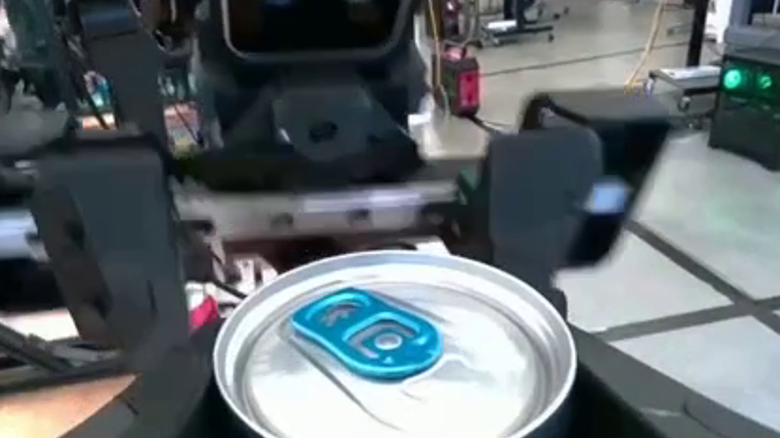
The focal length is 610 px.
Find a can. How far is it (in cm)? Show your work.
Location: (395, 359)
Opposite edges: (232, 422), (566, 422)
Apparent span = 566 - 232 = 334 px
Actual span: about 4.4 cm
Depth = focal length * actual span / apparent span = 610 * 4.4 / 334 = 8.0 cm
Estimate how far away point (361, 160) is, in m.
0.154
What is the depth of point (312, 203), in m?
0.151
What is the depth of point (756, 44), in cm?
308.7
